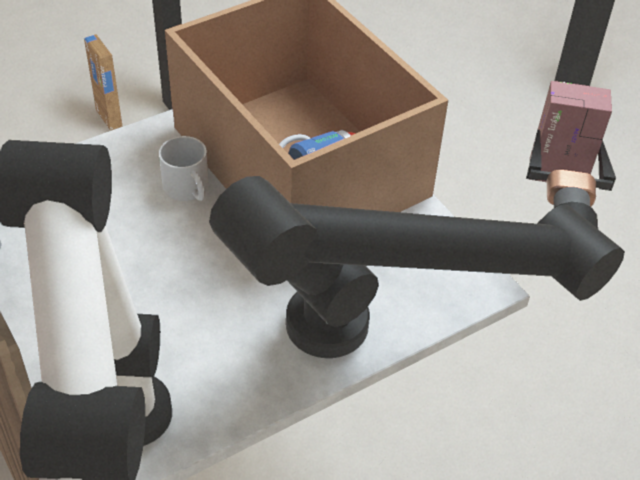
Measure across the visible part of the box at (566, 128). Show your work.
Real span ≈ 10.4 cm
Opposite edges: (539, 124), (604, 134)
Apparent span = √((604 − 539)² + (134 − 124)²) = 66 px
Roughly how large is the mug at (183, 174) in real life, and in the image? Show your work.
Real span ≈ 11.2 cm
Opposite edges: (181, 136), (185, 200)
Apparent span = √((185 − 181)² + (200 − 136)²) = 64 px
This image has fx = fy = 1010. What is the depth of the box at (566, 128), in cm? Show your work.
Distance = focal length × real span ÷ apparent span = 1010 × 10.4 ÷ 66 = 159.2 cm
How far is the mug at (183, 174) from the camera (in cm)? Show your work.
Distance = focal length × real span ÷ apparent span = 1010 × 11.2 ÷ 64 = 176.8 cm
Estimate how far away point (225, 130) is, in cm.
166.7
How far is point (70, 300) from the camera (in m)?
0.899
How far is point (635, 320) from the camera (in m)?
2.657
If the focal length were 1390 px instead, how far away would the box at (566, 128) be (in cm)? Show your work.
Distance = focal length × real span ÷ apparent span = 1390 × 10.4 ÷ 66 = 219.0 cm
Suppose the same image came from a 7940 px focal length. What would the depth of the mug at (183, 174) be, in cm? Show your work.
Distance = focal length × real span ÷ apparent span = 7940 × 11.2 ÷ 64 = 1389.5 cm
